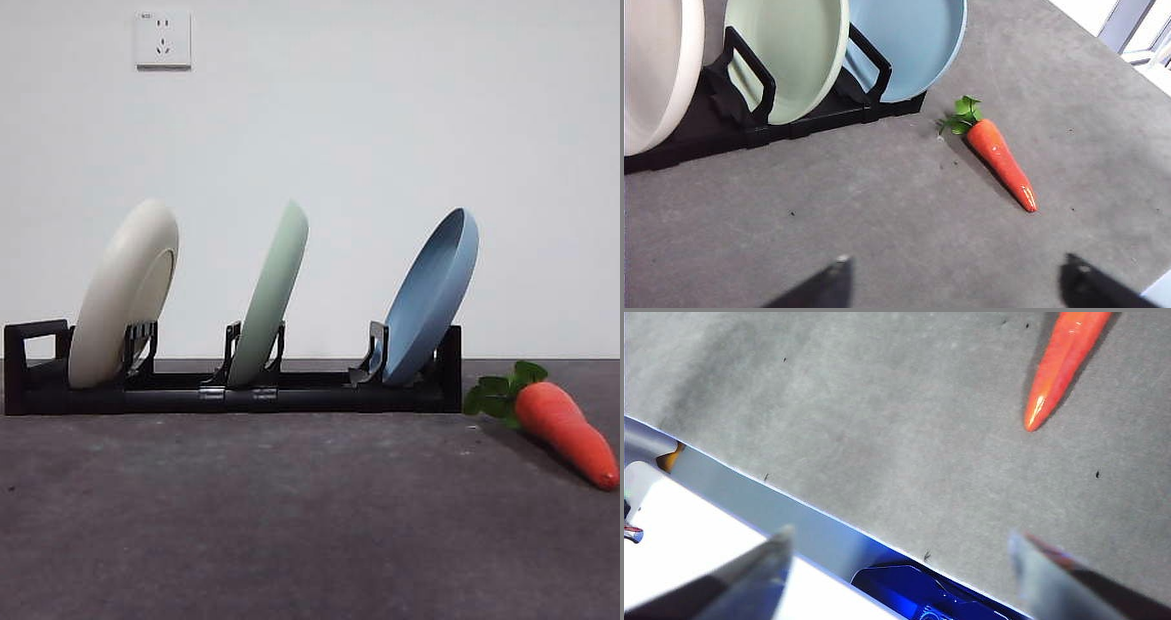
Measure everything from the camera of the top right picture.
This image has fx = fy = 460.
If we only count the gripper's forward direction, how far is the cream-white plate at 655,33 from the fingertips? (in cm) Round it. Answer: 32 centimetres
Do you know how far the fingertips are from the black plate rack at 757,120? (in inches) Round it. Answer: 17 inches
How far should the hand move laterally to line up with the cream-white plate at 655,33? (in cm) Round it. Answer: left by 27 centimetres
